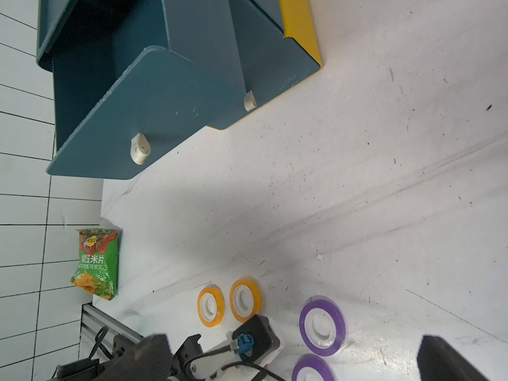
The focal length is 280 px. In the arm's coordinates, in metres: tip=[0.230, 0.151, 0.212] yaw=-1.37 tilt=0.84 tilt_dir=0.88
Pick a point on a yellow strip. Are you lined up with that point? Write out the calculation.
Yellow strip: pixel (294, 3)
Spot straight below the gripper: (419, 283)
Gap right in the image ≈ -0.100 m
Gap up in the image ≈ 0.280 m
Image right, in the arm's axes = (cos(yaw), sin(yaw)) = (cos(-1.37), sin(-1.37)) = (0.199, -0.980)
Image up, in the arm's axes = (-sin(yaw), cos(yaw)) = (0.980, 0.199)
Move = gap right * image right + gap up * image up = -0.100 * (0.199, -0.980) + 0.280 * (0.980, 0.199) = (0.255, 0.154) m
Target = tip + move = (0.230, 0.151) + (0.255, 0.154) = (0.485, 0.305) m
Length of the move = sqrt(0.255^2 + 0.154^2) = 0.298 m
Lined up (within 0.02 m)? 0.298 >= 0.02, so no
